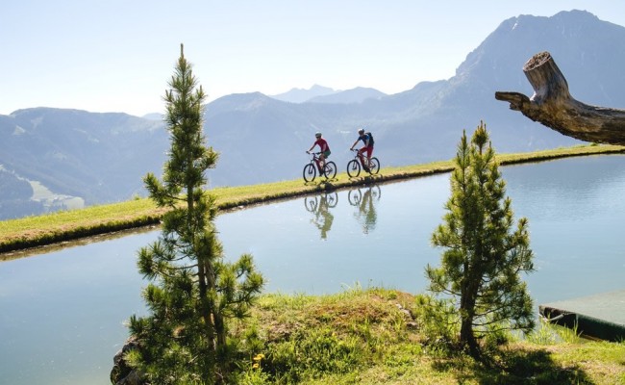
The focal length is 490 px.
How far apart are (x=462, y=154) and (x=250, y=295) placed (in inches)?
151

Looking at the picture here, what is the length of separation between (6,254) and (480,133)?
1782cm

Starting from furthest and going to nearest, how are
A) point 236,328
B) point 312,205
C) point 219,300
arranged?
point 312,205 > point 236,328 > point 219,300

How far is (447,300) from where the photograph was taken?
8.42m

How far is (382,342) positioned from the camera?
8164 millimetres

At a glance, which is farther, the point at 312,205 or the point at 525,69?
the point at 312,205

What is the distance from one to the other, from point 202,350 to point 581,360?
5241 mm

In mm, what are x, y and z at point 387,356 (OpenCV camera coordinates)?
(1186, 2575, 7660)

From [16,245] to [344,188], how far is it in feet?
55.3

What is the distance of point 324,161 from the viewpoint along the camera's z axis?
3070 centimetres

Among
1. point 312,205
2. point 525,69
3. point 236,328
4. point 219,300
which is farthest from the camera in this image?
point 312,205

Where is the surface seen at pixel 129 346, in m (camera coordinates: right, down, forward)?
(-3.05, 2.56, 8.13)

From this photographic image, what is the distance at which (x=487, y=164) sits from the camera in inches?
291

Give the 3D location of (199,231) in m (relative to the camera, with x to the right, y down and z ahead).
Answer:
(-1.50, 0.52, 6.48)

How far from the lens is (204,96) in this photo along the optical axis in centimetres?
655

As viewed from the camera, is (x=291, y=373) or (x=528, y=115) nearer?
(x=528, y=115)

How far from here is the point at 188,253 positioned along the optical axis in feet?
20.7

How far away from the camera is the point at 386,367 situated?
732 centimetres

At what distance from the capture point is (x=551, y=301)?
10266 mm

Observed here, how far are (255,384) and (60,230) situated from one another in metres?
16.2

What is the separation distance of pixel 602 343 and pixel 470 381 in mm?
2973

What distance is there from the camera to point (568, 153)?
121 feet
